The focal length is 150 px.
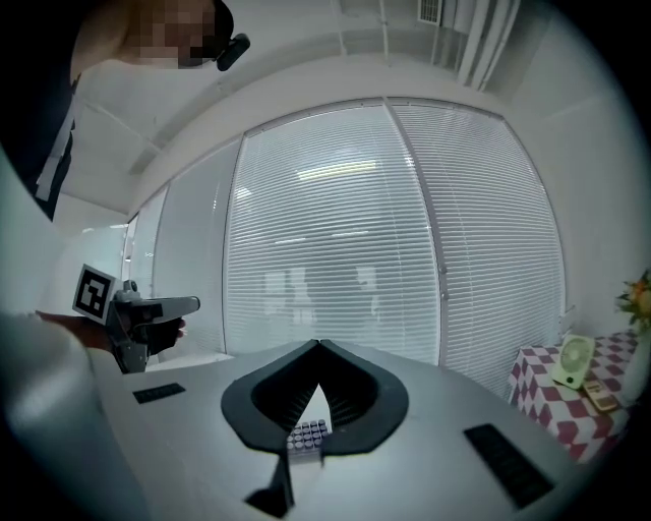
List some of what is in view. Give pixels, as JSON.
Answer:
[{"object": "calculator", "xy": [307, 435]}]

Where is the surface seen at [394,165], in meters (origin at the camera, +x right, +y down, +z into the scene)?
(0.331, -0.479, 0.645)

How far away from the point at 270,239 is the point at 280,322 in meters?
0.397

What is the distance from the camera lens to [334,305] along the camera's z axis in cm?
62.9

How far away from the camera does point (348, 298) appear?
0.622 metres

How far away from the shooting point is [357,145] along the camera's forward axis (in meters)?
0.697

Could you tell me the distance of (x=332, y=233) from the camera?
2.189ft

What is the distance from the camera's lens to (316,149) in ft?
2.434

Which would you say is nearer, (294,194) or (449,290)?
(449,290)

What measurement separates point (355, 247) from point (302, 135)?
30.45 inches

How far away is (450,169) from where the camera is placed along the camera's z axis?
579 mm

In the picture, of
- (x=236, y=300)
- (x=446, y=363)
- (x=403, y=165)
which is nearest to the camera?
(x=446, y=363)

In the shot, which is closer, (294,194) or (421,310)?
(421,310)

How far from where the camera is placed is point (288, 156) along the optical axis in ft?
2.538

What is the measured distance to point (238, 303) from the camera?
0.721 m

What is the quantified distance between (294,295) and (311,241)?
253 mm

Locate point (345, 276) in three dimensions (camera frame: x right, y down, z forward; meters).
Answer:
(0.078, 0.056, 0.635)

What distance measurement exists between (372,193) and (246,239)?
671mm
